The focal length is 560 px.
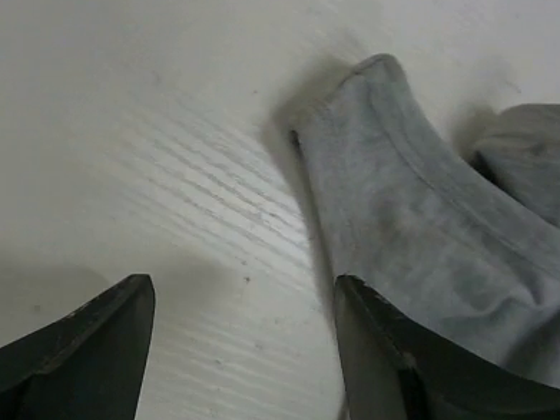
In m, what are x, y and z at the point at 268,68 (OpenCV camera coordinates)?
(-0.004, -0.048, 0.191)

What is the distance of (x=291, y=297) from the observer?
0.20m

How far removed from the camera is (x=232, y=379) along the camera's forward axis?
0.19 metres

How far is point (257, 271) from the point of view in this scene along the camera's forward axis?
7.56 inches

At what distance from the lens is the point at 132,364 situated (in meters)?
0.13

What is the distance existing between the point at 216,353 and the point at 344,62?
4.42 inches

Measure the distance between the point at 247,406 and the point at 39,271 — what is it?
0.08m

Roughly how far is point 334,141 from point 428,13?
6.9 cm

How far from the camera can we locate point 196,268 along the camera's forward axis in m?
0.18

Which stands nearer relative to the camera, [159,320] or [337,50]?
[159,320]

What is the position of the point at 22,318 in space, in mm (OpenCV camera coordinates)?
(-76, 32, 160)

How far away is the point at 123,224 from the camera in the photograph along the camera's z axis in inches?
6.76

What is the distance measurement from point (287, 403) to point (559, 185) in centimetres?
12.4

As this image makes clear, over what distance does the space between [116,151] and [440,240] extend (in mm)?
120

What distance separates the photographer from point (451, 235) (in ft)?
0.69

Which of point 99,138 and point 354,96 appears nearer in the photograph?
point 99,138

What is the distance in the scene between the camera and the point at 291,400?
0.653ft

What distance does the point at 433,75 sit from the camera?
0.728ft

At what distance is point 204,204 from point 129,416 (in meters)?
0.08

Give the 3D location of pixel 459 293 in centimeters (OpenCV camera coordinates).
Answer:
(6.6, 3.1, 20.9)
